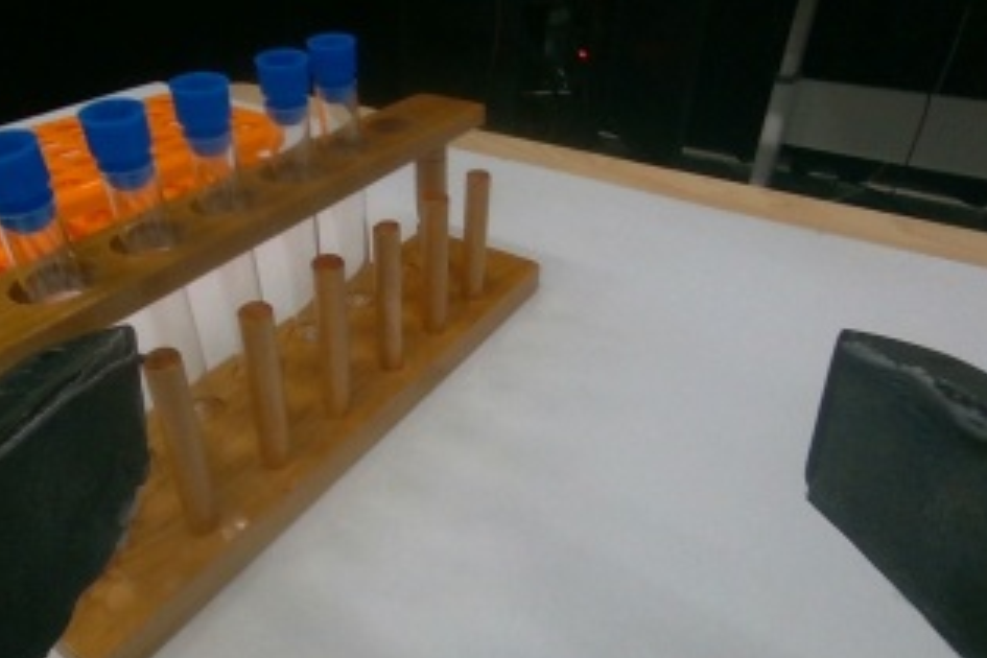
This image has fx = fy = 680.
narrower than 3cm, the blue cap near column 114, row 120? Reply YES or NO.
YES.
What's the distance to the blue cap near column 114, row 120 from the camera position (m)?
0.172m.
